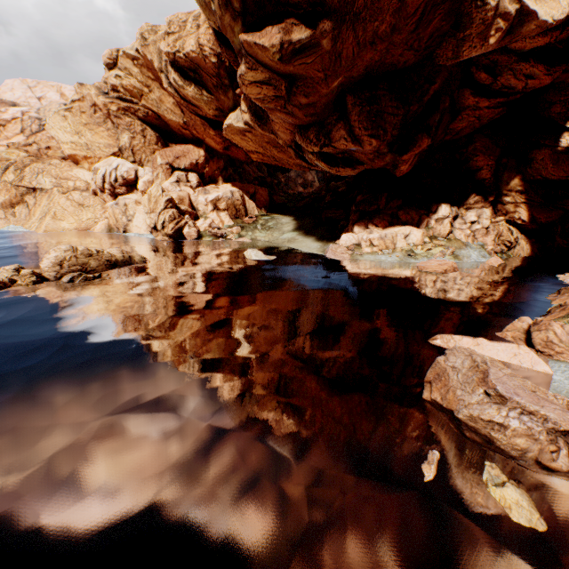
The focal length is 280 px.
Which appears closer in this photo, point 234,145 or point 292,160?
point 292,160

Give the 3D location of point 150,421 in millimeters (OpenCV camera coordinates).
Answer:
(-4428, 4545, 9414)

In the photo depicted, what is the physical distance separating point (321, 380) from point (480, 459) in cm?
550

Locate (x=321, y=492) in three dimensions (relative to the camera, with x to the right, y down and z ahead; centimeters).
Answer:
(95, 533, 730)

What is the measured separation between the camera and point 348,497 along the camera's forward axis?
23.6 ft

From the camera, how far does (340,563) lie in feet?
19.3

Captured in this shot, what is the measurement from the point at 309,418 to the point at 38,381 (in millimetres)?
10698

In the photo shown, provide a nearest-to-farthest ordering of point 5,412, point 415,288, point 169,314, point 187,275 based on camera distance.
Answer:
point 5,412
point 169,314
point 415,288
point 187,275

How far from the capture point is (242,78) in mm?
26672

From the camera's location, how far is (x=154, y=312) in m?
18.0

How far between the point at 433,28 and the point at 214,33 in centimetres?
2141

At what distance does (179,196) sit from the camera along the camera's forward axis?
48875 millimetres

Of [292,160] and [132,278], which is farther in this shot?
[292,160]

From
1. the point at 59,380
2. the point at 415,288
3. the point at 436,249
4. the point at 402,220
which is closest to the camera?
the point at 59,380

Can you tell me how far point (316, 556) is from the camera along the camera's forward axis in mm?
5980

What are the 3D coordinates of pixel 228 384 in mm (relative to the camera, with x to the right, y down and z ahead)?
(-2246, 3980, 11320)

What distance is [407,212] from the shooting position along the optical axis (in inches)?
1519

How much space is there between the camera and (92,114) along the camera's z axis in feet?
193

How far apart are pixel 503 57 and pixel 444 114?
600cm

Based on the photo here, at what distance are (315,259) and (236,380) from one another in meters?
24.4

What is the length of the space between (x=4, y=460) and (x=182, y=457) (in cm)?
487

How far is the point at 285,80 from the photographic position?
84.6 feet

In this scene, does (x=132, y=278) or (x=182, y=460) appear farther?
(x=132, y=278)
